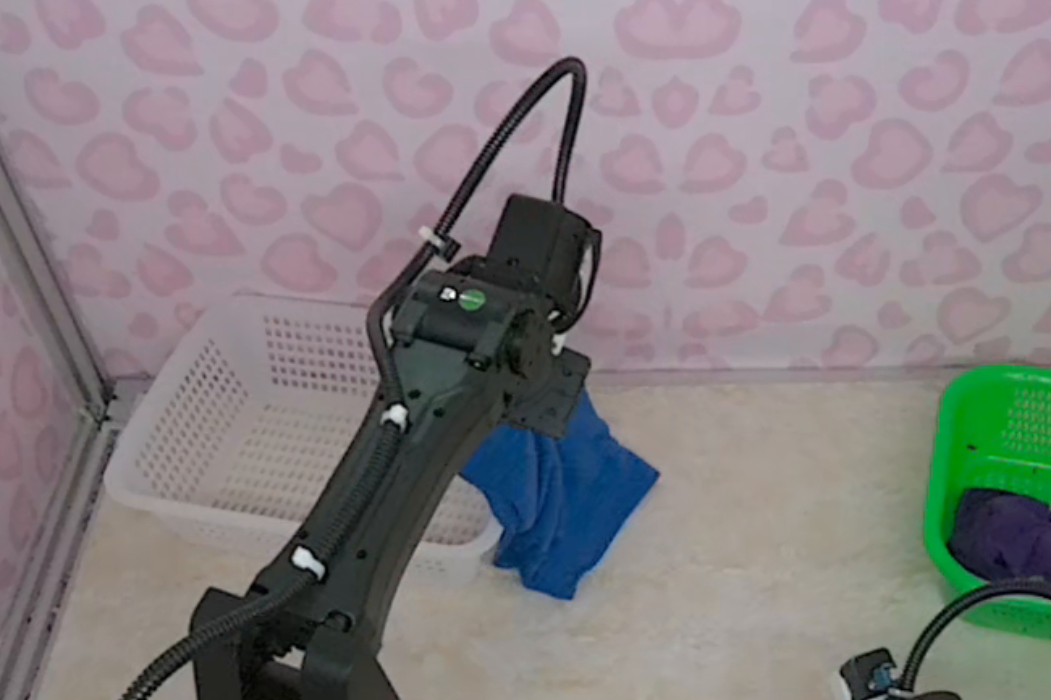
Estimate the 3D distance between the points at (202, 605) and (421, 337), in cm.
19.5
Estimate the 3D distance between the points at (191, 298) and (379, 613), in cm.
68.3
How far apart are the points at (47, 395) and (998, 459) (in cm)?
93.5
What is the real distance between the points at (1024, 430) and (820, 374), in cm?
22.0
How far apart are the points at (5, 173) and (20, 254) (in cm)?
8.3
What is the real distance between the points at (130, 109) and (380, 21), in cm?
23.6
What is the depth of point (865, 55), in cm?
100.4
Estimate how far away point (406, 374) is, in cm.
68.2
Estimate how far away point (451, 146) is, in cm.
106.2
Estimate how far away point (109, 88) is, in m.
1.02
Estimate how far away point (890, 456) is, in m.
1.18
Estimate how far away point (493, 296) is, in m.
0.70
